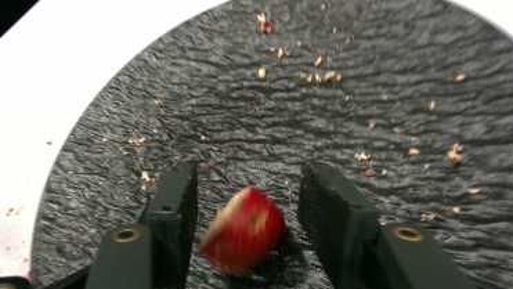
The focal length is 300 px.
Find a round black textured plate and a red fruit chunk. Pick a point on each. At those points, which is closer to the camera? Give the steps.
Round black textured plate: at (187, 107), depth ≈ 16.3 cm
Red fruit chunk: at (242, 238), depth ≈ 8.5 cm
Depths: 8.5 < 16.3
Closer: red fruit chunk
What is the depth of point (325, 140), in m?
0.123
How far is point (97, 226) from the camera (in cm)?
14.3
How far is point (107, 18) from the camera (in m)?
0.284
